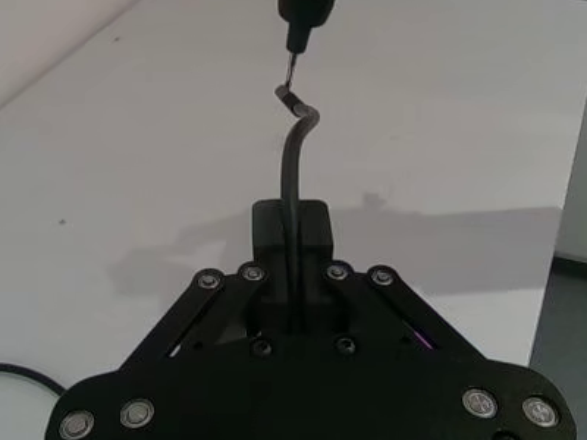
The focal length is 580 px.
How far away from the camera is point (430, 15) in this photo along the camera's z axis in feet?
1.886

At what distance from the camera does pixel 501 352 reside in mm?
319

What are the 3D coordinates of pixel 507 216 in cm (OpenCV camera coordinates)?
(14.0, -0.3, 38.4)

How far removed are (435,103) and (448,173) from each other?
0.278 feet

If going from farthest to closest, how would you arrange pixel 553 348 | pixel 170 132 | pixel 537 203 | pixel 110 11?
pixel 553 348 > pixel 110 11 > pixel 170 132 > pixel 537 203

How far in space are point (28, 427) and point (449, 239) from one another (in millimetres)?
272

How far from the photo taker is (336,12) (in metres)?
0.598

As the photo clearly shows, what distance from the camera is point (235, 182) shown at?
1.431 feet

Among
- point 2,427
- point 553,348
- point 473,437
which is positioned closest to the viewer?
point 473,437

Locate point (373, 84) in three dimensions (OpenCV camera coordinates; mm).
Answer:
(70, -119, 503)

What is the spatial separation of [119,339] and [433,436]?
0.289 m

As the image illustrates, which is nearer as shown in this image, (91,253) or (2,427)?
(2,427)

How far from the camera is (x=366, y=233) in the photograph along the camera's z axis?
1.267ft

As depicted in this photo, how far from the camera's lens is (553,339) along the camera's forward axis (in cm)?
110.8

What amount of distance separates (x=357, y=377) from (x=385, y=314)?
0.101 ft

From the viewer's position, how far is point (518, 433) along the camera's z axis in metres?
0.096

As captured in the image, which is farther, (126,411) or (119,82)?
(119,82)

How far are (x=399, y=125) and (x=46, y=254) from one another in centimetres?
28.3

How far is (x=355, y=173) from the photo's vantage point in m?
0.428

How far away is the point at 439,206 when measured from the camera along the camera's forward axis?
397 millimetres

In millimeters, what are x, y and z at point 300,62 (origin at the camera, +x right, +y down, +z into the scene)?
(6, -149, 539)

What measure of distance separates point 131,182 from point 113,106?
0.115m

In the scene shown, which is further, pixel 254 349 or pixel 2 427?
pixel 2 427
